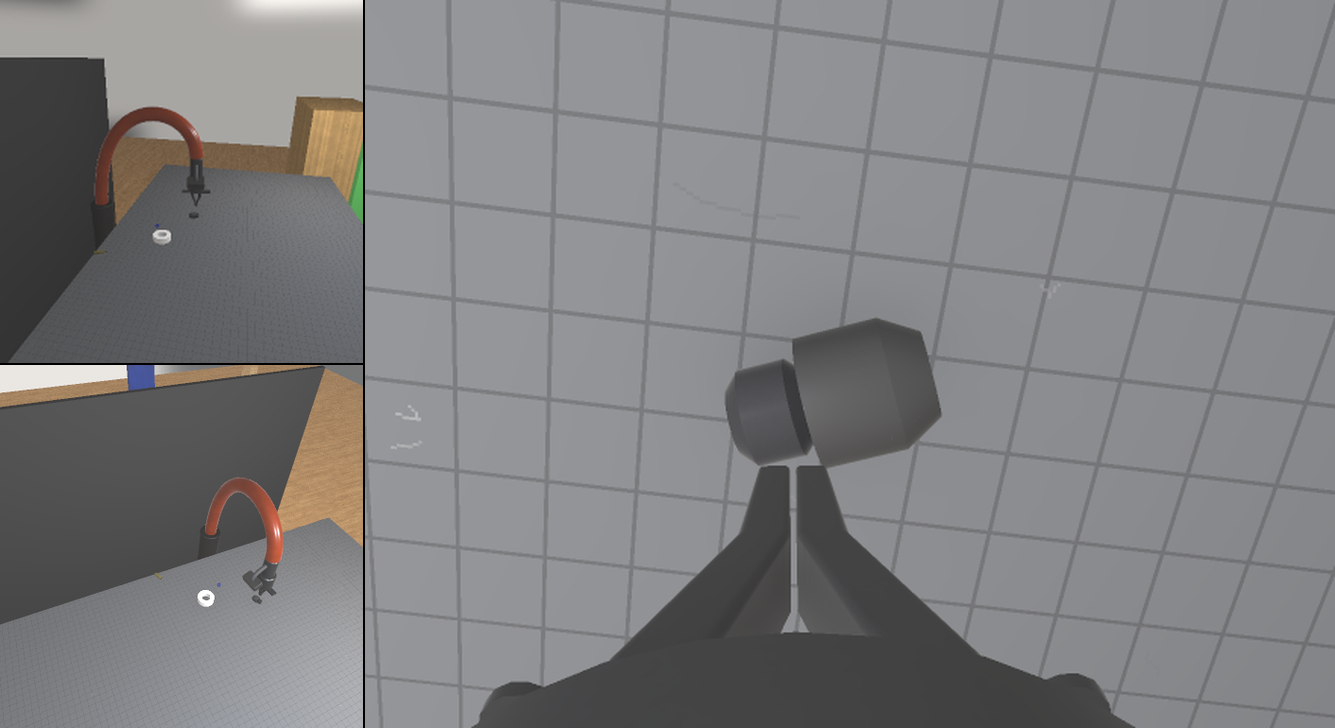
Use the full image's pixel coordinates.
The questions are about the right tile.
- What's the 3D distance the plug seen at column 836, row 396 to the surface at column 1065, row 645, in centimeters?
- about 8.8 cm
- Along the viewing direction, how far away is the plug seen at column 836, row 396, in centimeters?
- about 14.6 cm
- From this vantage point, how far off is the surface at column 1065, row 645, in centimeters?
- about 19.4 cm
